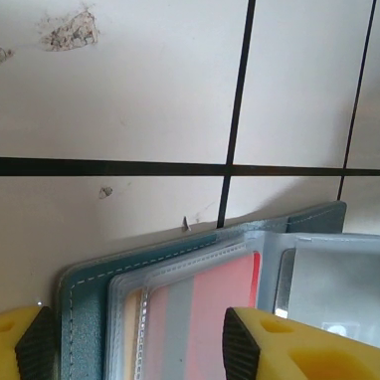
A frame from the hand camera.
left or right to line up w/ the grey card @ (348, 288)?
right
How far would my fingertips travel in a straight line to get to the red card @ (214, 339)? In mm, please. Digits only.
46
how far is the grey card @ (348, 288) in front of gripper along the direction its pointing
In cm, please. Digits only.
3.4
